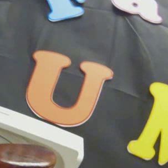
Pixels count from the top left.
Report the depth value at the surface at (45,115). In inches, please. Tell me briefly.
In camera coordinates, the surface at (45,115) has a depth of 26.5 in.

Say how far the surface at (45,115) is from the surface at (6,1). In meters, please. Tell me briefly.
The surface at (45,115) and the surface at (6,1) sit about 0.686 m from each other.

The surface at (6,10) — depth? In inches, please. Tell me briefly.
From the viewpoint of this photo, the surface at (6,10) is 30.8 in away.

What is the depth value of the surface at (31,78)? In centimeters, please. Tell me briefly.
In camera coordinates, the surface at (31,78) has a depth of 70.6 cm.

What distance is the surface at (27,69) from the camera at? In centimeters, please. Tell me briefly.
The camera sees the surface at (27,69) at a depth of 71.4 cm.

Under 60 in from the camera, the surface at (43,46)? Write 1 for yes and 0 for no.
1

